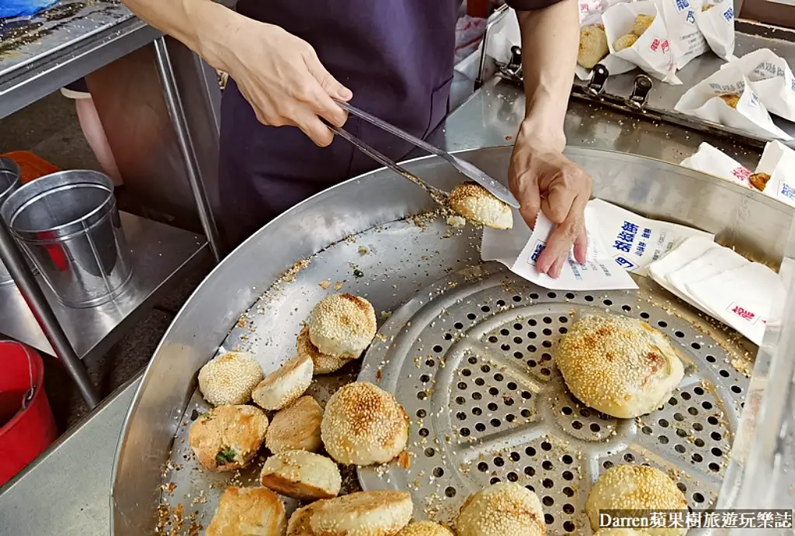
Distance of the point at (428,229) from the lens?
Around 35.1 in.
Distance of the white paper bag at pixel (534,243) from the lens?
Around 33.1 in.
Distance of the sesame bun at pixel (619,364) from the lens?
Around 28.5 in.
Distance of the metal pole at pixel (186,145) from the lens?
Around 52.4 in.
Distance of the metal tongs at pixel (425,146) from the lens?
Around 30.7 in.
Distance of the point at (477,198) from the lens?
Around 33.1 in.
